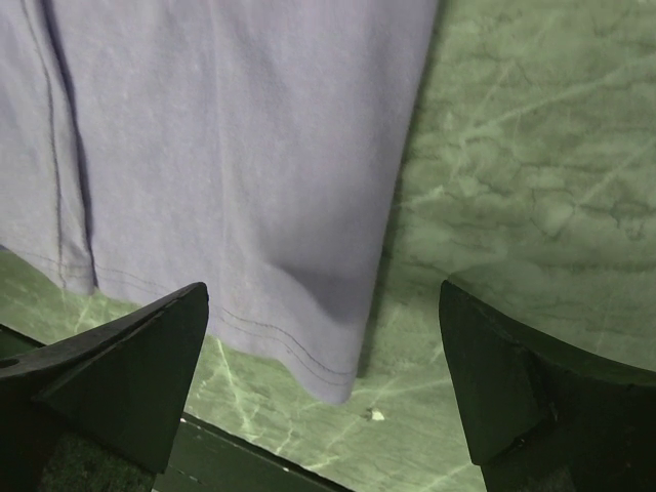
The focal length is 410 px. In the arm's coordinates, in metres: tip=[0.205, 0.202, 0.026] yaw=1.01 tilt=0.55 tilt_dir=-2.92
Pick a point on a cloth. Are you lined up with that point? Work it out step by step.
Cloth: pixel (212, 142)
Where the gripper would land: (330, 282)
Gap right in the picture ≈ -0.051 m
Gap up in the picture ≈ 0.048 m
Picture right, in the arm's axes = (cos(yaw), sin(yaw)) = (cos(1.01), sin(1.01)) = (0.532, 0.847)
Picture up, in the arm's axes = (-sin(yaw), cos(yaw)) = (-0.847, 0.532)
Move = gap right · picture right + gap up · picture up = -0.051 · (0.532, 0.847) + 0.048 · (-0.847, 0.532) = (-0.068, -0.018) m
Goal = tip + move = (0.205, 0.202) + (-0.068, -0.018) = (0.137, 0.184) m
Length of the move = √((-0.068)² + (-0.018)²) = 0.070 m
Lined up (within 0.02 m)? 0.070 ≥ 0.02, so no
